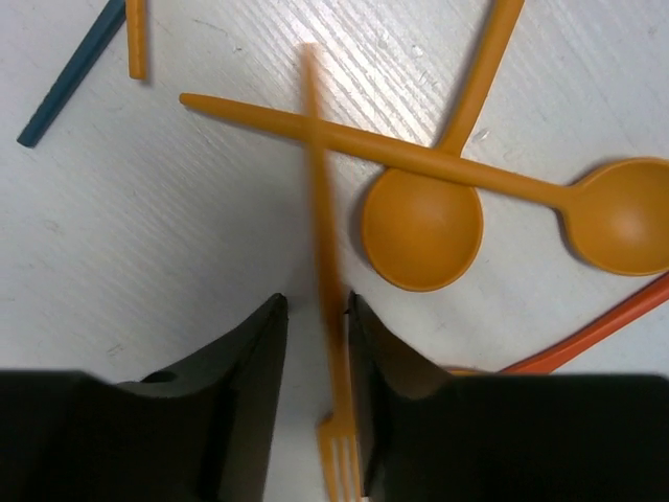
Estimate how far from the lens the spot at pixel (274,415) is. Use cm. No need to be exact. 12
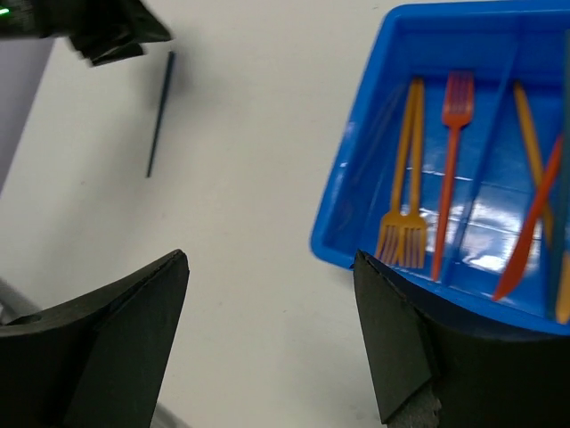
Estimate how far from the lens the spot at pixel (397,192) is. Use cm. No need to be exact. 31
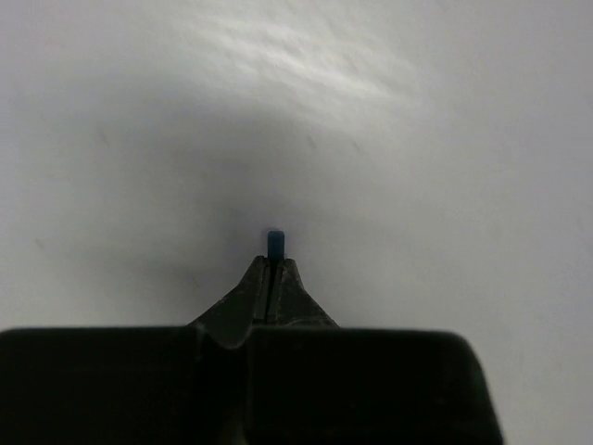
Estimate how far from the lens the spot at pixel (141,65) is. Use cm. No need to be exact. 13
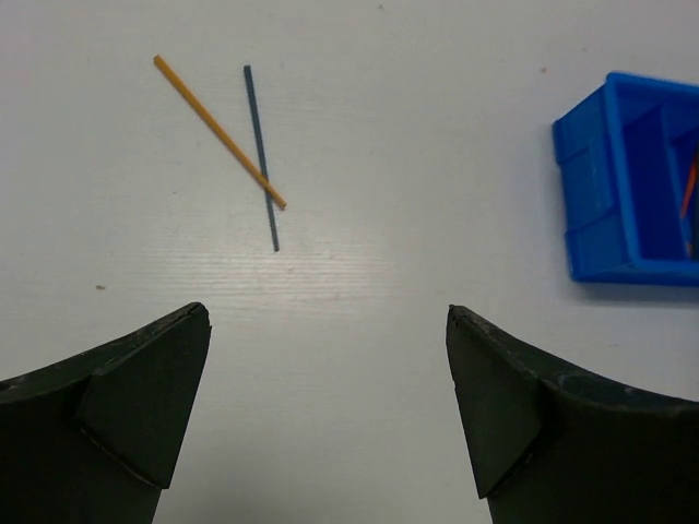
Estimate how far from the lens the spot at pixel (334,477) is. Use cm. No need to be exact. 36
